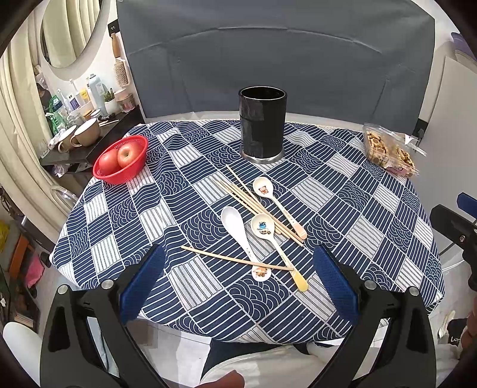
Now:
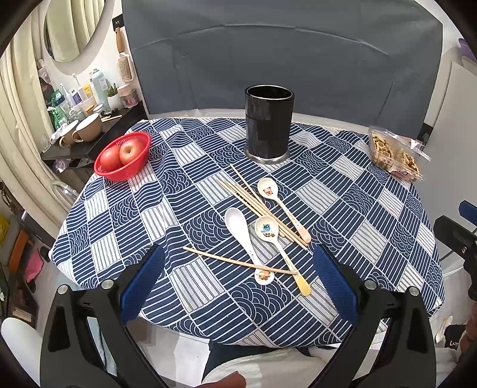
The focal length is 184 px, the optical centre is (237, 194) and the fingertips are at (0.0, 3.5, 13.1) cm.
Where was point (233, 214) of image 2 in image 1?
[230, 212]
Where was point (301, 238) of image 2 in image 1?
[297, 235]
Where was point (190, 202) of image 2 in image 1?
[187, 202]
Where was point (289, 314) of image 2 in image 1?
[287, 310]
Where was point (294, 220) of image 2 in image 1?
[290, 217]
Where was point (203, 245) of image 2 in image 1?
[200, 244]
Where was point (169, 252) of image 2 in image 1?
[167, 251]
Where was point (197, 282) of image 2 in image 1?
[195, 280]
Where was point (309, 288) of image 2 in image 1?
[307, 283]
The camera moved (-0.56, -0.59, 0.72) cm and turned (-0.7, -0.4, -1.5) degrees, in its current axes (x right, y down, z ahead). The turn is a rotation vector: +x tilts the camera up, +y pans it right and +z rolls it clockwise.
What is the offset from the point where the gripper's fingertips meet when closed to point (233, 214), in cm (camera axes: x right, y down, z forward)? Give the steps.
Same point in image 1: (230, 212)
Lens distortion: small
Corrected for the turn = (230, 212) rotated by (0.7, 0.4, 1.5) degrees = (231, 210)
Disparity in y = 210 - 214 = -4 px, too small to triangulate
Depth by eye: about 31.3 cm
Right of the camera = (x - centre x) * depth / focal length = (233 - 237) * 31.3 / 184 = -0.7 cm
Down from the camera = (y - centre y) * depth / focal length = (214 - 194) * 31.3 / 184 = 3.4 cm
Offset = (right, down, depth) - fingertips = (-0.7, 3.4, 31.3) - (0.0, 3.5, 13.1) = (-0.7, -0.1, 18.2) cm
Between the fingers? no
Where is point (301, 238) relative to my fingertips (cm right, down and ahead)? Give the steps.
Same point in image 1: (297, 235)
Lens distortion: small
Corrected for the turn = (297, 235) rotated by (0.7, 0.4, 1.5) degrees = (297, 234)
Disparity in x = 297 - 301 = -4 px, too small to triangulate
Depth by eye: about 30.2 cm
Right of the camera: about 11.2 cm
Down from the camera: about 7.8 cm
Offset = (right, down, depth) - fingertips = (11.2, 7.8, 30.2) - (0.0, 3.5, 13.1) = (11.2, 4.3, 17.1) cm
Between the fingers? no
